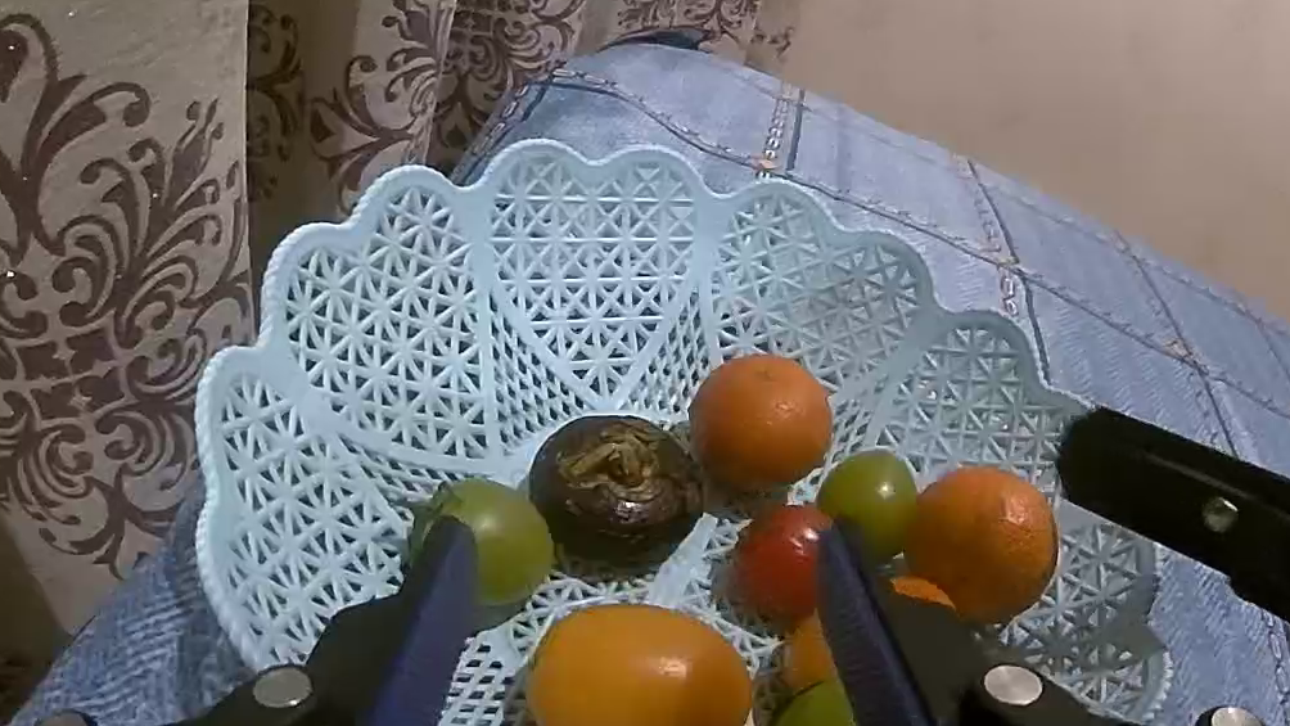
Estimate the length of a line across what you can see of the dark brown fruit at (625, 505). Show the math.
True size: about 3.9 cm
Edge pixels: (581, 417), (654, 564)
Size in pixels = sqrt((654 - 581)^2 + (564 - 417)^2) = 164 px
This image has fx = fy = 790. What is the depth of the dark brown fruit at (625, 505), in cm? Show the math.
Depth = focal length * true size / size in pixels = 790 * 3.9 / 164 = 18.8 cm
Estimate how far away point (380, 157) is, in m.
0.238
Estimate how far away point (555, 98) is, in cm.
36.6
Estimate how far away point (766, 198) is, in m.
0.246
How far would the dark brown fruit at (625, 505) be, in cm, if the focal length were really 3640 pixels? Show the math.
Depth = focal length * true size / size in pixels = 3640 * 3.9 / 164 = 86.6 cm
